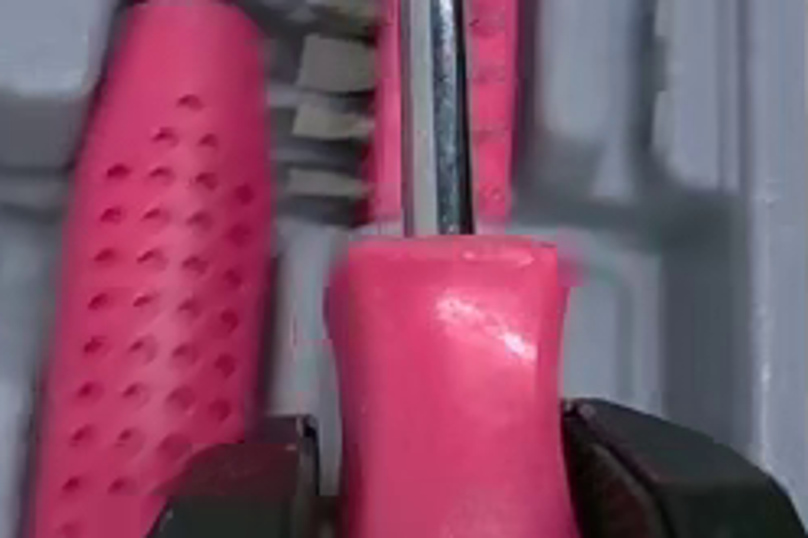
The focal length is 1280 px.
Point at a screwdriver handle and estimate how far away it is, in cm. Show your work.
Position in the image: (164, 249)
Edge pixels: (54, 345), (258, 368)
Size in the image = √((258 − 54)² + (368 − 345)²) = 205 px
Actual size ≈ 2.0 cm
Distance = focal length × actual size ÷ size in the image = 1280 × 2.0 ÷ 205 = 12.5 cm
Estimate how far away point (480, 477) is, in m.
0.083
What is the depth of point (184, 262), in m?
0.122
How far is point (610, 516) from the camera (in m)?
0.082
